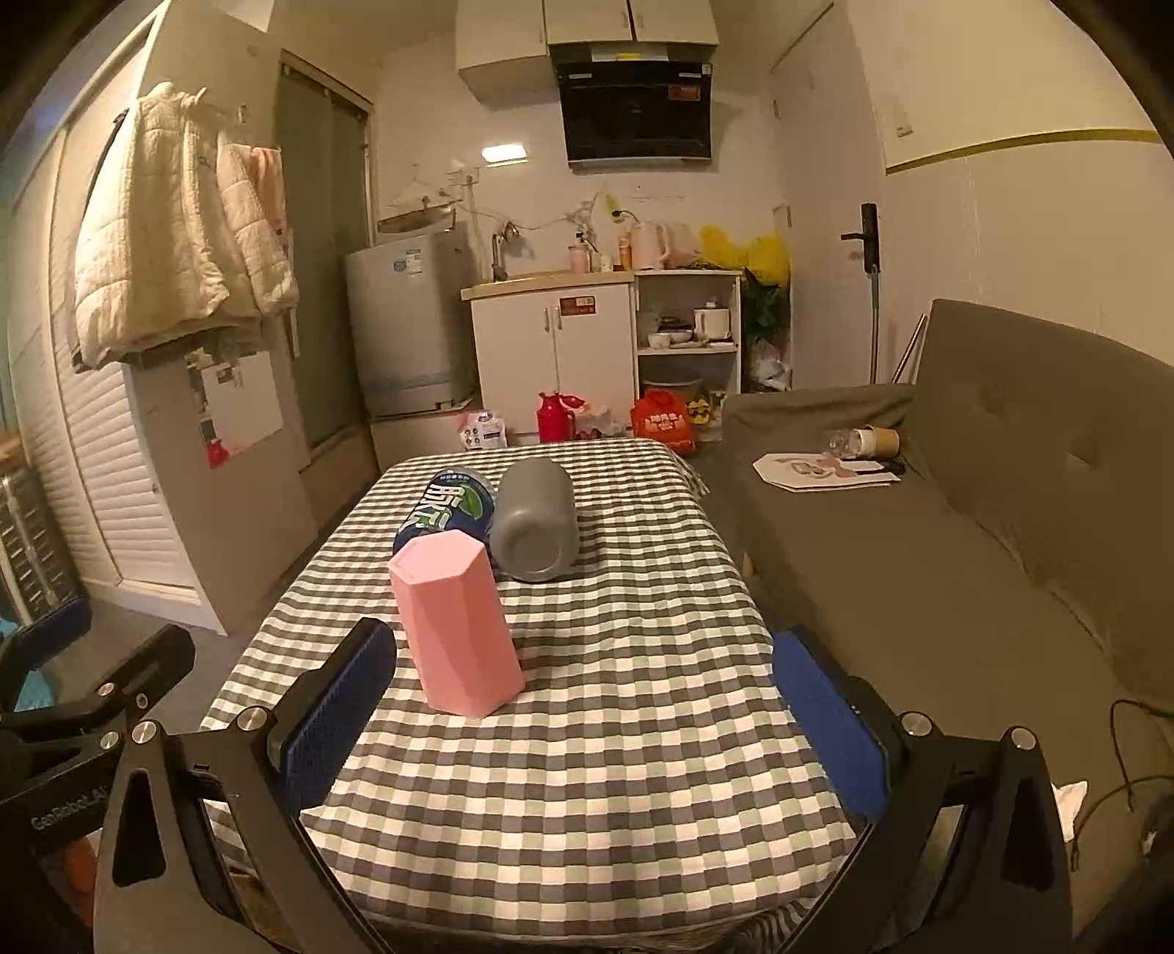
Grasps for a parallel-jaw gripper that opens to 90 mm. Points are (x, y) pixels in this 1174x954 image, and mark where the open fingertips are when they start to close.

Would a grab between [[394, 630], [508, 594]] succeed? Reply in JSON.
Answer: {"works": true}

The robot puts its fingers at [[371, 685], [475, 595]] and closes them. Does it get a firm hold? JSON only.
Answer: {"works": false, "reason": "finger_hits_object"}

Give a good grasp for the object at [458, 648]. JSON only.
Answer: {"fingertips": [[384, 625], [514, 588]]}

